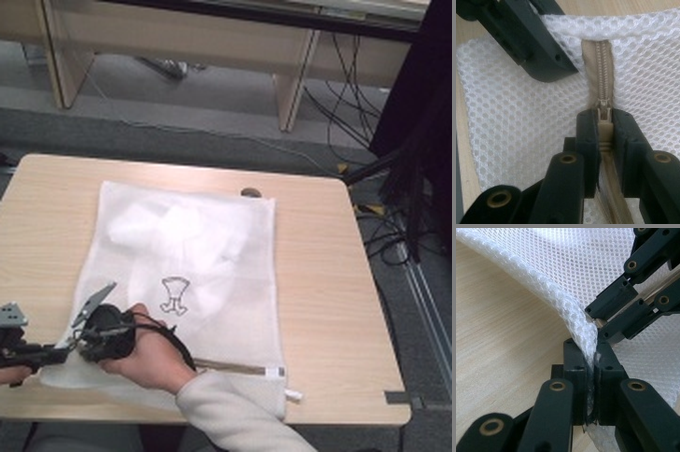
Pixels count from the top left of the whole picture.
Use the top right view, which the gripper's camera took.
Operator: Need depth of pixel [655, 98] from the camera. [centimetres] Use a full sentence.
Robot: Pixel [655, 98] lies at roughly 10.9 cm from the camera.
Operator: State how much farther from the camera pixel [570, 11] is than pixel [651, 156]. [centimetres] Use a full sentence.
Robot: The extra depth of pixel [570, 11] over pixel [651, 156] is 9.3 cm.
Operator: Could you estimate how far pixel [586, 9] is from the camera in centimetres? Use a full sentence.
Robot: Looking through the camera, pixel [586, 9] is about 15.8 cm away.
